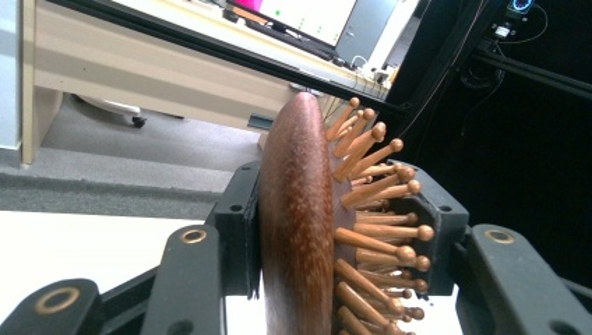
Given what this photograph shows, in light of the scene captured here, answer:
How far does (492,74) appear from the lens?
1.185 meters

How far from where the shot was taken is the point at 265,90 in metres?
1.325

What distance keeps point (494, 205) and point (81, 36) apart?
5.278 ft

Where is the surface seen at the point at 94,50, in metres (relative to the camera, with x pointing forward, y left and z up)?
(1.032, 0.696, 0.401)

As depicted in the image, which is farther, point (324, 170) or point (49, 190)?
point (49, 190)

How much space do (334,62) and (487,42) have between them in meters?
0.630

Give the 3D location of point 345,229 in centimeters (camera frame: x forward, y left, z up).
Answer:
(8.4, -1.4, -1.7)

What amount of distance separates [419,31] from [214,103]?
86.3 centimetres

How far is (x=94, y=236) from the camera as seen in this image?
301mm

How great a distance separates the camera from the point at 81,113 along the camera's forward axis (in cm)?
155.6

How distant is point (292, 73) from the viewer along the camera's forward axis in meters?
1.003

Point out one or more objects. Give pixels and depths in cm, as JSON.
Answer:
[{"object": "hairbrush", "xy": [307, 217], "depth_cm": 6.8}]

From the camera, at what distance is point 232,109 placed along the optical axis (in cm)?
133.6

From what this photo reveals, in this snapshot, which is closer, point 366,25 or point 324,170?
point 324,170

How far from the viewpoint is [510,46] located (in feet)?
3.760

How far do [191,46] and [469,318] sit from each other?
2.936ft

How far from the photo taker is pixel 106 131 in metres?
1.508
